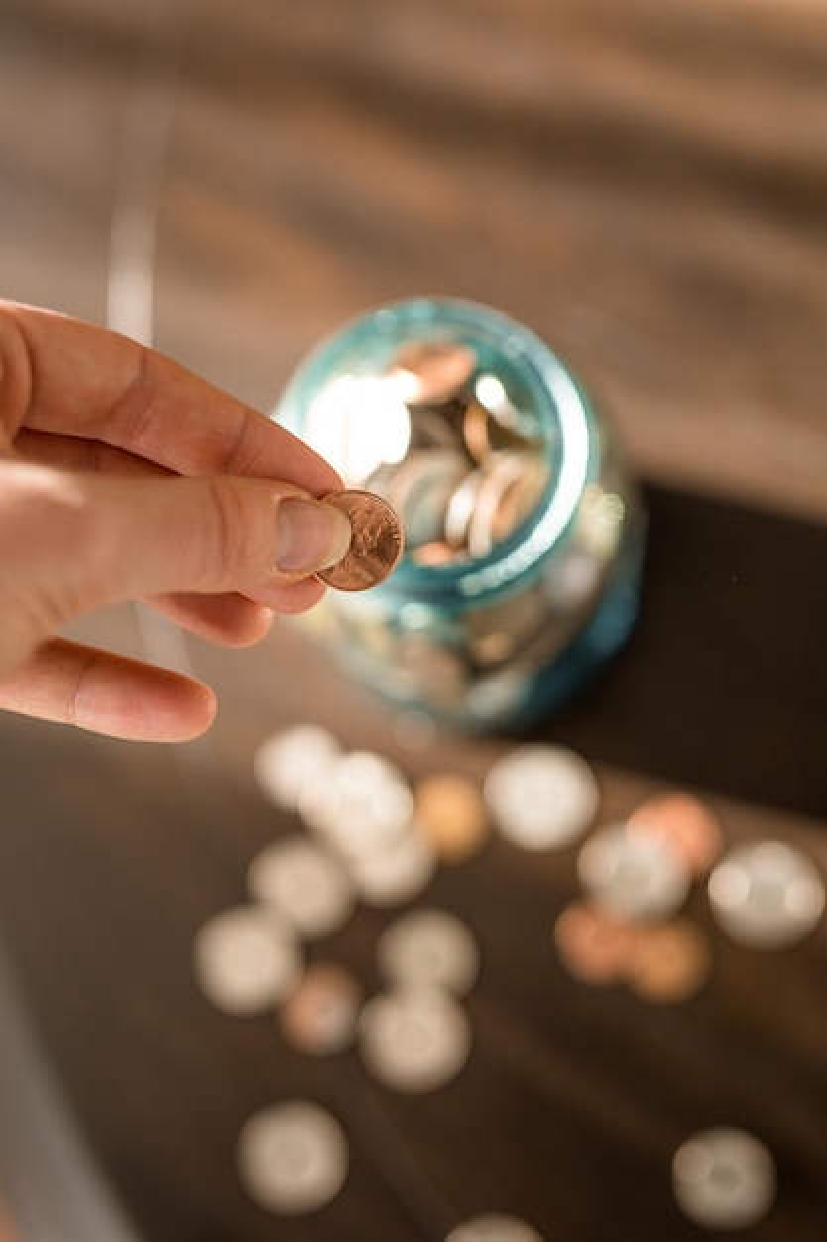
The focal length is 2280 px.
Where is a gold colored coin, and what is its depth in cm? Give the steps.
Location: (365, 542)
Endpoints: (359, 590), (371, 493)
Size in the image = sqrt((371 - 359)^2 + (590 - 493)^2) = 98 px
Real size ≈ 1.9 cm
Depth = focal length * real size / size in the image = 2280 * 1.9 / 98 = 44.2 cm
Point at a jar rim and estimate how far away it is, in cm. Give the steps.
Location: (542, 387)
Endpoints: (375, 308), (558, 538)
Size in the image = sqrt((558 - 375)^2 + (538 - 308)^2) = 294 px
Real size ≈ 6.0 cm
Depth = focal length * real size / size in the image = 2280 * 6.0 / 294 = 46.5 cm
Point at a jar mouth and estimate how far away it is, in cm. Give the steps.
Location: (389, 429)
Endpoints: (330, 338), (576, 512)
Size in the image = sqrt((576 - 330)^2 + (512 - 338)^2) = 301 px
Real size ≈ 6.2 cm
Depth = focal length * real size / size in the image = 2280 * 6.2 / 301 = 47.0 cm
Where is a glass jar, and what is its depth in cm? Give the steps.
Location: (472, 512)
Endpoints: (409, 302), (536, 715)
Size in the image = sqrt((536 - 409)^2 + (715 - 302)^2) = 432 px
Real size ≈ 9.0 cm
Depth = focal length * real size / size in the image = 2280 * 9.0 / 432 = 47.5 cm
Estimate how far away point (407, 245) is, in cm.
53.2
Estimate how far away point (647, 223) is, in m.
0.52
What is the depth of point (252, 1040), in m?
0.49
